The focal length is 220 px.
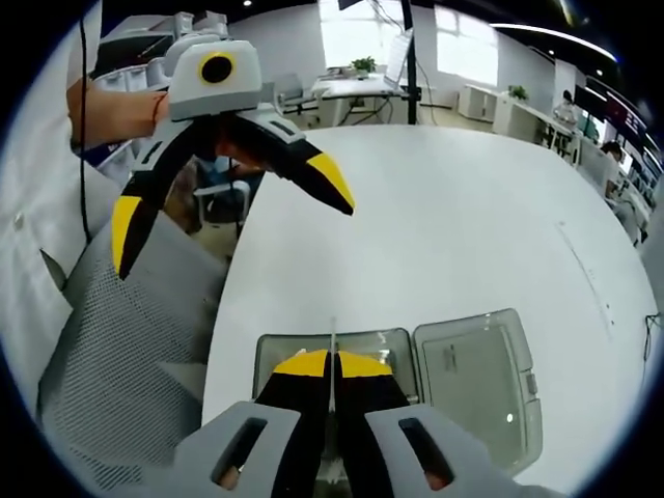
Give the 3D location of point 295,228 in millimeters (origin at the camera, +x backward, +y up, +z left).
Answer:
(-304, 35, 53)

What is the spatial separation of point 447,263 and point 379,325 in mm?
115

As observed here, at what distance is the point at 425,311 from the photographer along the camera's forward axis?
0.202 meters

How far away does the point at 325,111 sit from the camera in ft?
8.648

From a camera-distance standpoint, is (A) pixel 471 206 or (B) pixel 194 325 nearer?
(B) pixel 194 325

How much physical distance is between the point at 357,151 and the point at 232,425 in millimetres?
502

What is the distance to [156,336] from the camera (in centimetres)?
16.6

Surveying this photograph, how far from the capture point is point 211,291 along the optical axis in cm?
24.5

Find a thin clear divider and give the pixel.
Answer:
[332,338]

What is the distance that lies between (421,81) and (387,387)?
16.492 feet

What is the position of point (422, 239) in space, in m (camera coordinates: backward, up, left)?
(-0.265, 0.019, -0.116)

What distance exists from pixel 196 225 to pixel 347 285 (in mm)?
1063

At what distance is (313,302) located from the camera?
0.225 meters

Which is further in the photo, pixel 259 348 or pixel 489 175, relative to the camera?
pixel 489 175

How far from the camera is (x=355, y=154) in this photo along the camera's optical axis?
0.446 meters

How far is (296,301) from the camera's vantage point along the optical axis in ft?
0.747

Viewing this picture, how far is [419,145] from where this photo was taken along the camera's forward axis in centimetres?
46.1
